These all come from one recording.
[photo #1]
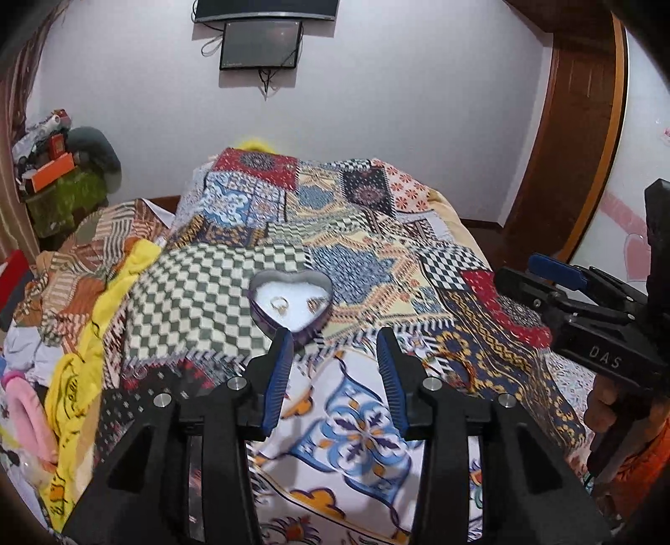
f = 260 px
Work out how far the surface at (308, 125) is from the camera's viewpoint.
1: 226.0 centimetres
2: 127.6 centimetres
2
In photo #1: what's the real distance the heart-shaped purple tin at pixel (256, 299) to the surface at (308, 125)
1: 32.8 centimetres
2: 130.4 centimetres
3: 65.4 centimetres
2
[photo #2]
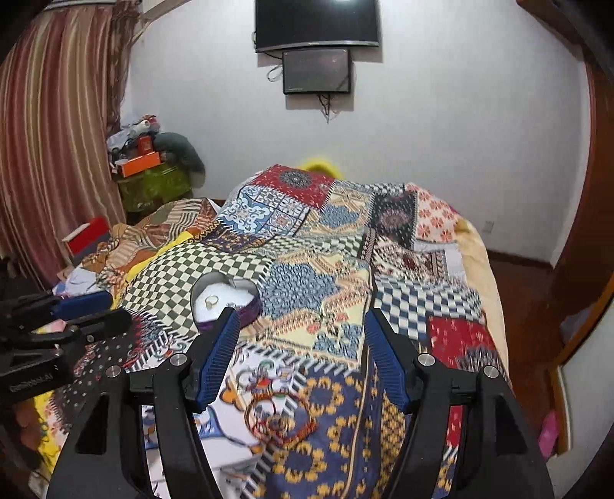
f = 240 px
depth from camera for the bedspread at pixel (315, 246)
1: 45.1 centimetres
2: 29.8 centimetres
1
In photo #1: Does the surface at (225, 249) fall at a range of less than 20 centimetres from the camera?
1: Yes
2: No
2
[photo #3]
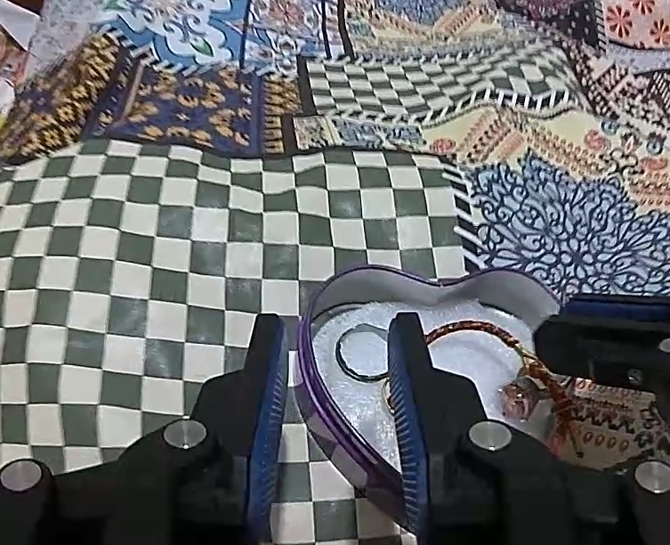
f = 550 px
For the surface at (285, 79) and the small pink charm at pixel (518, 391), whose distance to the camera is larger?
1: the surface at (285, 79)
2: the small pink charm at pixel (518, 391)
1
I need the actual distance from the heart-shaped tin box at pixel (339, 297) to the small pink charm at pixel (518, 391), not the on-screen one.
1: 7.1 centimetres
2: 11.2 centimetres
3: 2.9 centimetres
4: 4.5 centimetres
1
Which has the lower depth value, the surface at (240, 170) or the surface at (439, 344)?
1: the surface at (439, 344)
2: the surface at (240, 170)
1
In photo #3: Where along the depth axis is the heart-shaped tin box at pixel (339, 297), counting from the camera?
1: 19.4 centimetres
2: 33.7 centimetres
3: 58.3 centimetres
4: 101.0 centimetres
1
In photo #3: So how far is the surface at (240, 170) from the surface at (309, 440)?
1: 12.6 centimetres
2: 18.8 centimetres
1
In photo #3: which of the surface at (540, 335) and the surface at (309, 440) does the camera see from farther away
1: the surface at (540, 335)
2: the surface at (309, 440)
2
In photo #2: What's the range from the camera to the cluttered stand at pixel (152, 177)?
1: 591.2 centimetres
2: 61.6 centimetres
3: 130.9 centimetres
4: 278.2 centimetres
3
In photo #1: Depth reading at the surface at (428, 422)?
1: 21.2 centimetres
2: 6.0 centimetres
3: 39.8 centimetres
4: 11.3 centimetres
2
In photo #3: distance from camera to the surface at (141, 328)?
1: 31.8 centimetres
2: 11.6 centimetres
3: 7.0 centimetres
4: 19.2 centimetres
4
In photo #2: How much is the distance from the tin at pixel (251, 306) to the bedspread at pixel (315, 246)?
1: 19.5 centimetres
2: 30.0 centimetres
1
